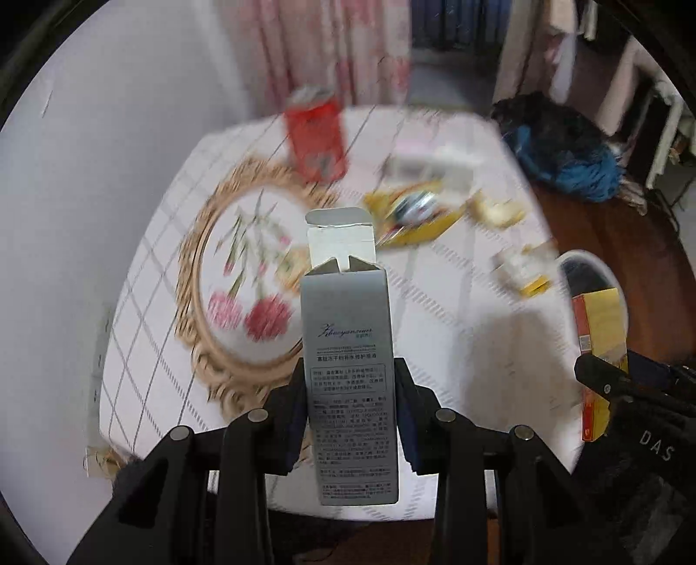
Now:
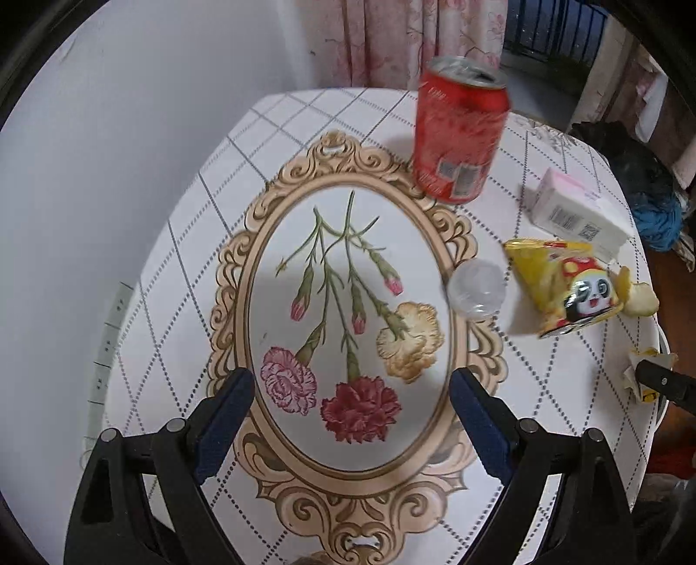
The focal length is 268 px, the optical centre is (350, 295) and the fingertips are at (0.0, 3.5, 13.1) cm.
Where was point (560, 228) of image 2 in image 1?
[413, 177]
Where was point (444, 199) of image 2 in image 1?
[320, 181]
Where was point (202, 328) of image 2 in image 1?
[171, 296]
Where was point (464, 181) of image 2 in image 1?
[326, 164]
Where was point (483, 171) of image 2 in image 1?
[339, 154]
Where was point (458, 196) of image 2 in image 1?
[326, 176]
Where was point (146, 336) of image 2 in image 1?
[133, 314]
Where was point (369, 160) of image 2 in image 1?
[273, 170]
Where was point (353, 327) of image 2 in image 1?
[260, 270]
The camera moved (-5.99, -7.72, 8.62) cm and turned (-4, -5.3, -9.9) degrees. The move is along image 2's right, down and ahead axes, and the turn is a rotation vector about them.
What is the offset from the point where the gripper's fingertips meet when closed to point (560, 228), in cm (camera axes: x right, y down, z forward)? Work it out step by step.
In image 1: (413, 177)
Lens distortion: too large to triangulate
Estimated depth ≈ 17.2 cm
Right of the camera ≈ 18.0 cm
Down from the camera ≈ -5.7 cm
Offset = (right, down, depth) - fingertips = (18.0, -5.7, 17.2) - (0.0, 3.5, 13.1) = (18.0, -9.2, 4.1) cm
Is that point where the fingertips would close? no
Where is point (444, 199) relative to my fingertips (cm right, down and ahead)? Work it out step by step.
In image 1: (320, 181)
Lens distortion: too large to triangulate
Estimated depth ≈ 19.4 cm
Right of the camera ≈ 7.5 cm
Down from the camera ≈ -7.6 cm
Offset = (right, down, depth) - fingertips = (7.5, -7.6, 19.4) - (0.0, 3.5, 13.1) = (7.5, -11.1, 6.3) cm
Is that point where the fingertips would close? no
